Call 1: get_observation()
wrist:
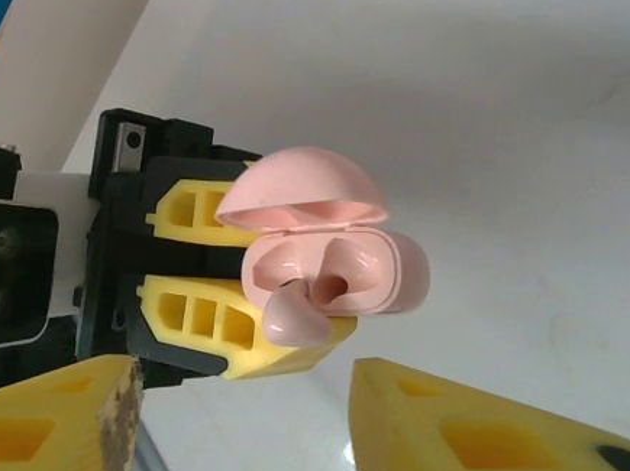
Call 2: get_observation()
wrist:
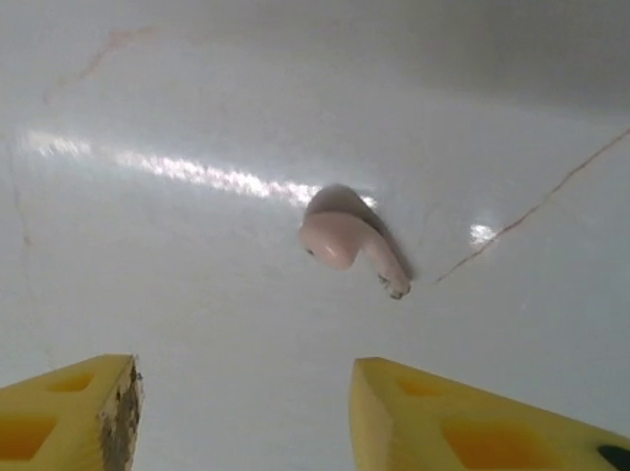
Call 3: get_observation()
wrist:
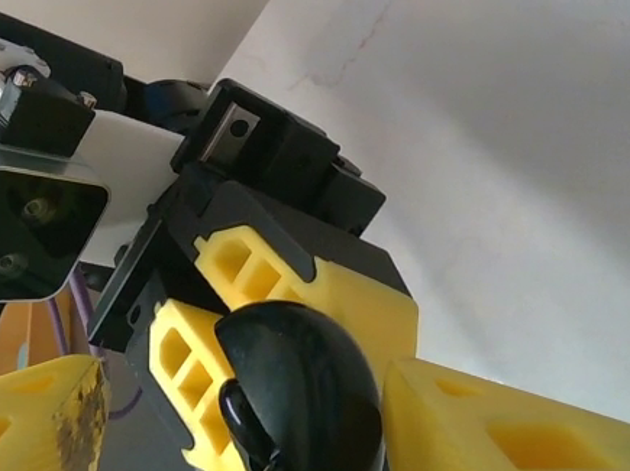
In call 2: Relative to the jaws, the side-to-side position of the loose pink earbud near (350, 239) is three centimetres to the right.
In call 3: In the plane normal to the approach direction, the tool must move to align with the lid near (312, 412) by one centimetre to the right and zero centimetres down.
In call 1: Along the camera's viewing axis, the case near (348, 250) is fourteen centimetres out.
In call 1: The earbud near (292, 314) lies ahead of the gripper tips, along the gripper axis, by four centimetres.
